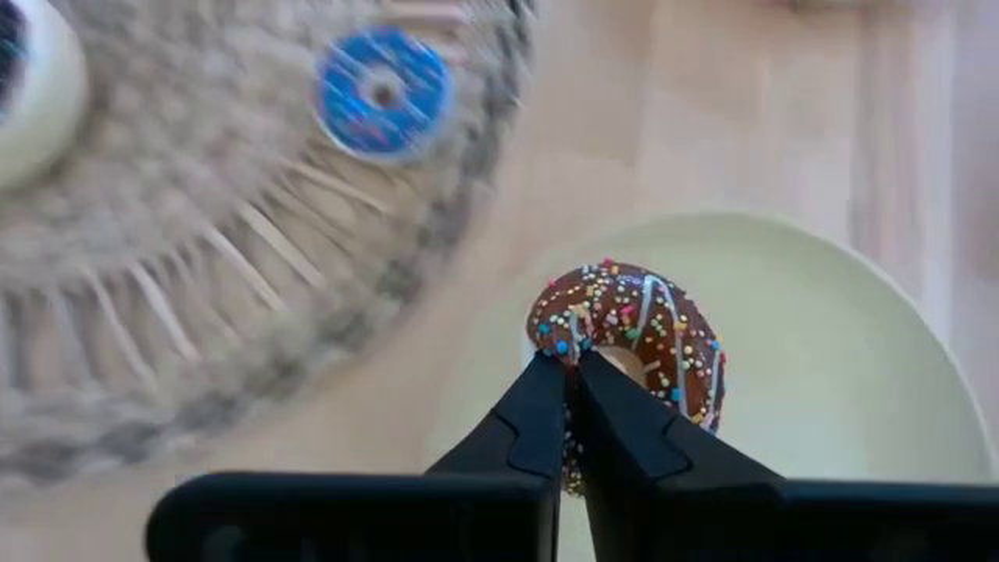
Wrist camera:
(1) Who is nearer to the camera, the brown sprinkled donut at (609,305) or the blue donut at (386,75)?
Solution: the brown sprinkled donut
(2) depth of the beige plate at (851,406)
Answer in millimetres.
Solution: ~213 millimetres
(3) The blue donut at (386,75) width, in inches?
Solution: ~2 inches
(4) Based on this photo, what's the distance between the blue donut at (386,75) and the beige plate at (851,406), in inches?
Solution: ~10 inches
